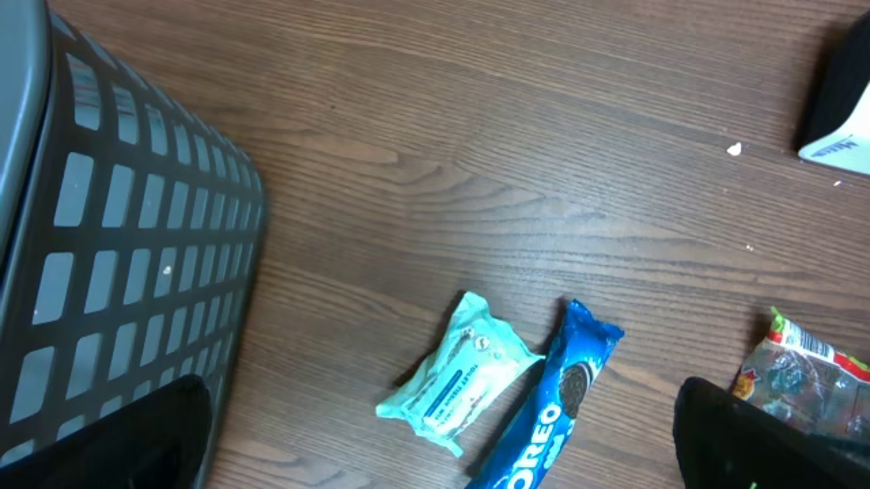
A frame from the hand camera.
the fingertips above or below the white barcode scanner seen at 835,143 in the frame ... Below.
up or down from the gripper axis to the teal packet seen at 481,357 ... Down.
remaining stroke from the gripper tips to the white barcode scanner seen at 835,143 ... 26 cm.
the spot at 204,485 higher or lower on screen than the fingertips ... Lower.
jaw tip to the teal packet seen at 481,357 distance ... 27 cm.
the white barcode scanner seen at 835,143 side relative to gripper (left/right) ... Right.
